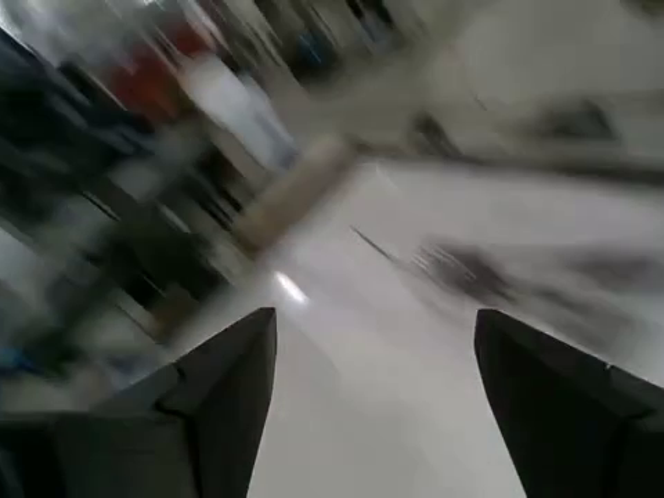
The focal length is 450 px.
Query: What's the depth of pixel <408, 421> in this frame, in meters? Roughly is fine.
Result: Approximately 0.37 m.
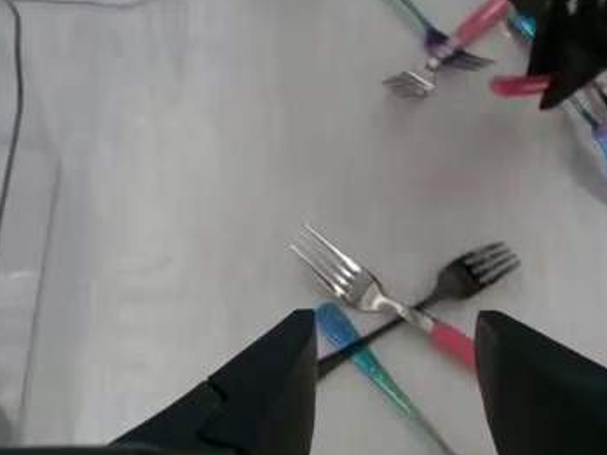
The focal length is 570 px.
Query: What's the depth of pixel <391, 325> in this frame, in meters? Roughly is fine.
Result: Approximately 0.35 m.
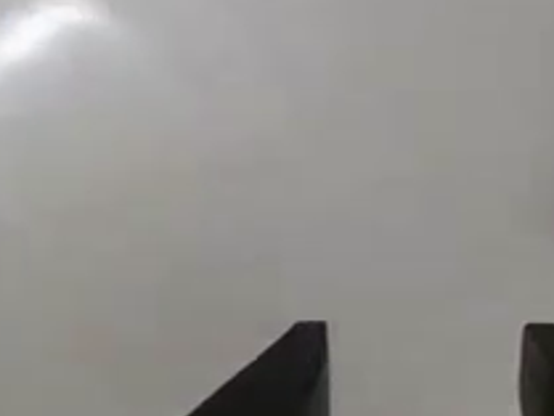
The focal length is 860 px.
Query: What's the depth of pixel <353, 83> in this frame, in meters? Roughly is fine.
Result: Approximately 0.30 m.
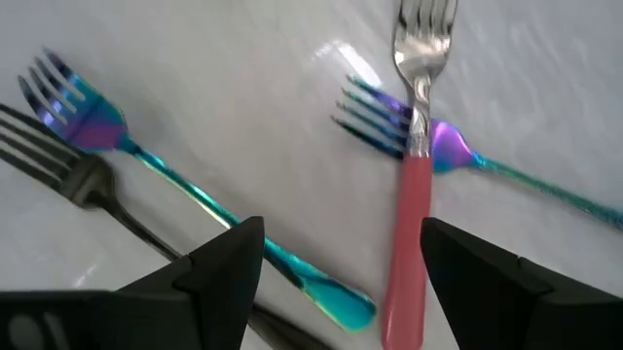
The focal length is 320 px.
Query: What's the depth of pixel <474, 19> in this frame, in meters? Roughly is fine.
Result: Approximately 0.15 m.
